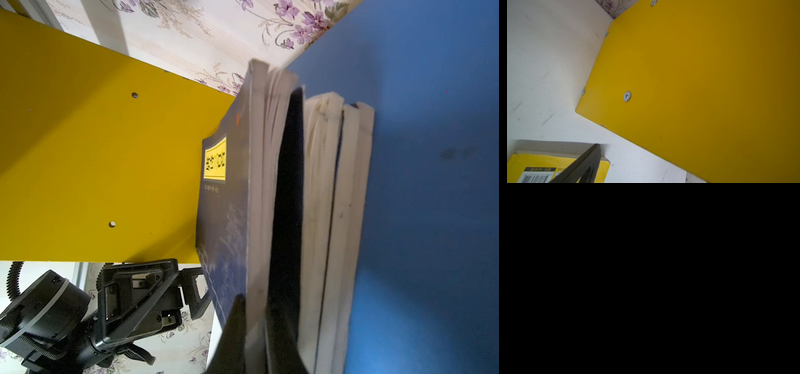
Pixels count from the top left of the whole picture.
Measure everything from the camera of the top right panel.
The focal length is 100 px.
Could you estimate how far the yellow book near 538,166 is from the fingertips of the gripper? About 17.4 centimetres.
